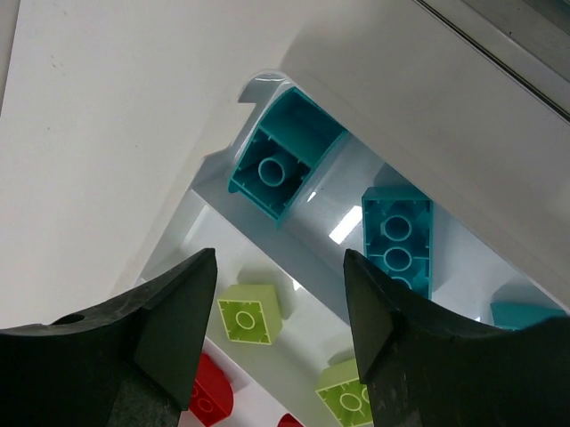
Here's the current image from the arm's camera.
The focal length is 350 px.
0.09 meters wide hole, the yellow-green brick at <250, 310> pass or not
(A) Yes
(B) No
(A)
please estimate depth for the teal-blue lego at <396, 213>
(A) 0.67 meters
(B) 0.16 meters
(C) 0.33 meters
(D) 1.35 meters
(B)
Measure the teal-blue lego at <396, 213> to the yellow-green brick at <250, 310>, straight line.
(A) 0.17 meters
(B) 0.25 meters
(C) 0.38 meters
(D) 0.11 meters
(D)
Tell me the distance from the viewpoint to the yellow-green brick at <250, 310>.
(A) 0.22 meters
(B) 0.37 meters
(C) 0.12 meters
(A)
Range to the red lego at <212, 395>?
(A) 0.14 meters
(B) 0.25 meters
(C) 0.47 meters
(B)
